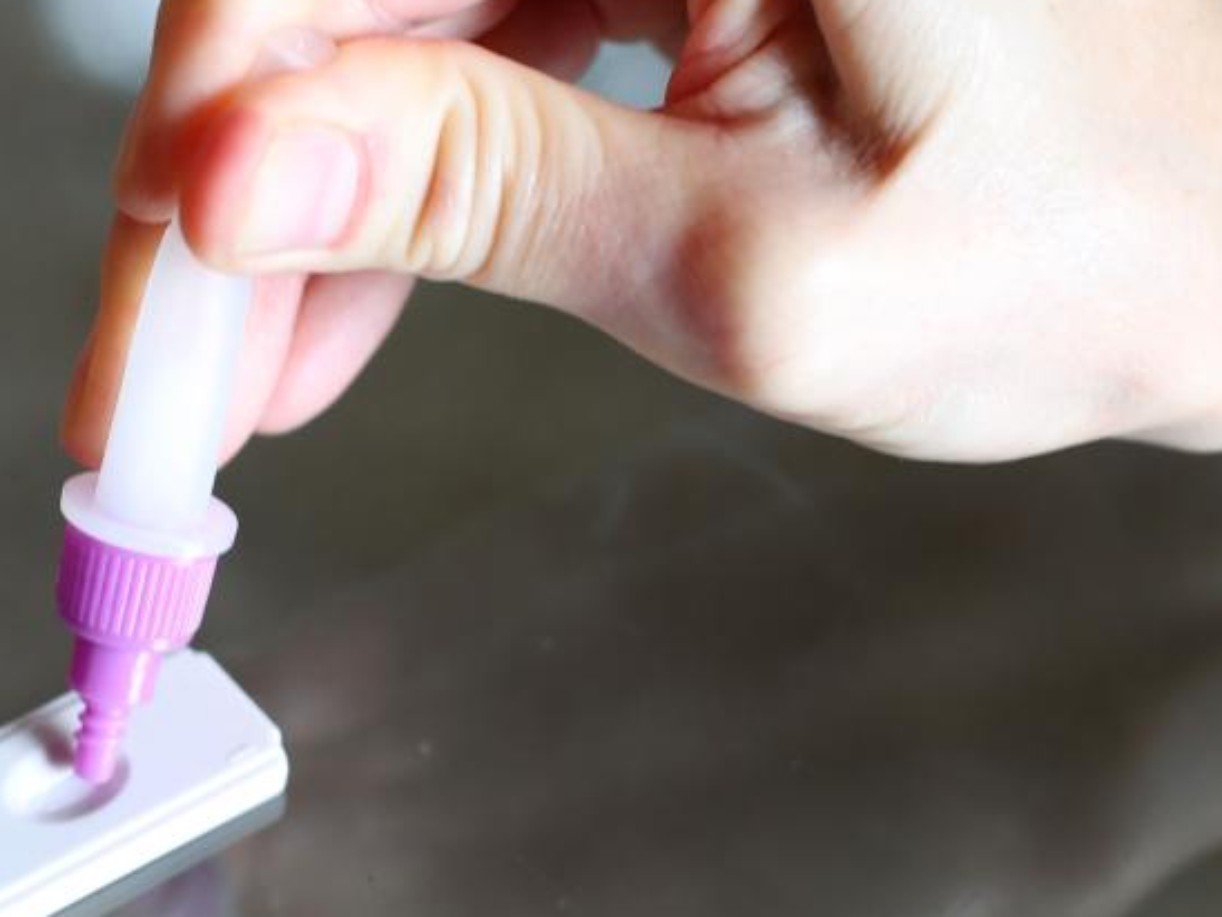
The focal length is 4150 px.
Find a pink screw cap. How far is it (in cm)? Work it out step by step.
Location: (125, 610)
Opposite edges: (88, 777), (146, 529)
Size in pixels = sqrt((146 - 88)**2 + (777 - 529)**2) = 255 px
Real size ~ 1.6 cm
Distance from the camera = focal length * real size / size in pixels = 4150 * 1.6 / 255 = 26.0 cm
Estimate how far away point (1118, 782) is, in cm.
28.2
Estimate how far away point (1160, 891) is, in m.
0.276
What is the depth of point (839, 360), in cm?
26.6
